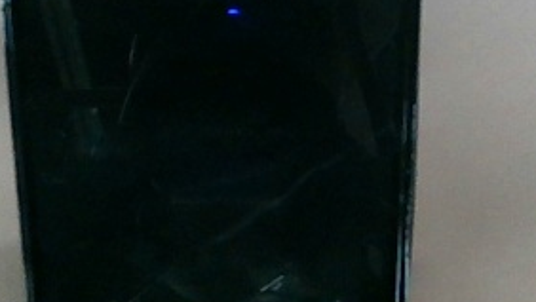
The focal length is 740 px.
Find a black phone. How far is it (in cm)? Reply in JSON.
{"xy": [215, 107], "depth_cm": 12.7}
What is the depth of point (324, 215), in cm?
13.2
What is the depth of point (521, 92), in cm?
19.2
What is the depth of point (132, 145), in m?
0.127
